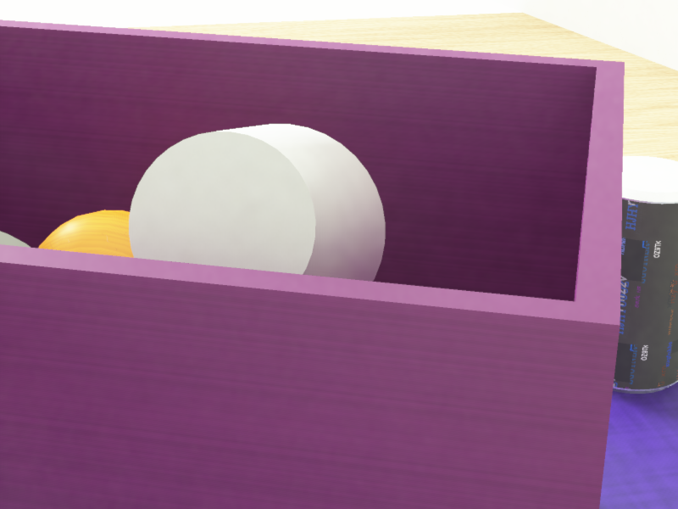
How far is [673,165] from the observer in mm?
744

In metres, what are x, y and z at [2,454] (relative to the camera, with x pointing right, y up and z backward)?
(-0.099, -0.059, -0.393)

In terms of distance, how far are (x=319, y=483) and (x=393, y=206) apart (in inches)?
9.82

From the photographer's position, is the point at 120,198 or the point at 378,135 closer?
the point at 378,135

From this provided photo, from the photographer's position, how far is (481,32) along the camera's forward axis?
5.069 metres

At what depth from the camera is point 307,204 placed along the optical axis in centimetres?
41.7

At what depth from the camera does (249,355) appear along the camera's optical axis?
1.192 ft

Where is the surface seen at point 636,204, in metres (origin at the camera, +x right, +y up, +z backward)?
(0.158, 0.026, -0.706)

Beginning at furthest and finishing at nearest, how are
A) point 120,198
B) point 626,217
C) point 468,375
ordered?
point 626,217 > point 120,198 > point 468,375

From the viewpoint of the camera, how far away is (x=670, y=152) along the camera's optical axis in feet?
12.525

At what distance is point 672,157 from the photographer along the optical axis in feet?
12.392

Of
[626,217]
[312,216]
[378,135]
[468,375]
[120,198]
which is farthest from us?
[626,217]

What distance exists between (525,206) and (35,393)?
27.9 cm

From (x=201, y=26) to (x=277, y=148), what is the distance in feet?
15.616

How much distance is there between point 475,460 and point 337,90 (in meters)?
0.265

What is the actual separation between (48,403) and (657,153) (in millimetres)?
3576

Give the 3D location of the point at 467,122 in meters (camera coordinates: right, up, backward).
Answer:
(0.056, 0.058, -0.585)

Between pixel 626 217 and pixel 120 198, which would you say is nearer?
pixel 120 198

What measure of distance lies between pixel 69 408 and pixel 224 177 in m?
0.088

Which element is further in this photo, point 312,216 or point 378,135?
point 378,135

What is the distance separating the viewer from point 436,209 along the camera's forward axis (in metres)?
0.604

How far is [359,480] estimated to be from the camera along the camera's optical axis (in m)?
0.372

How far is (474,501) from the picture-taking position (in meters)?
0.367
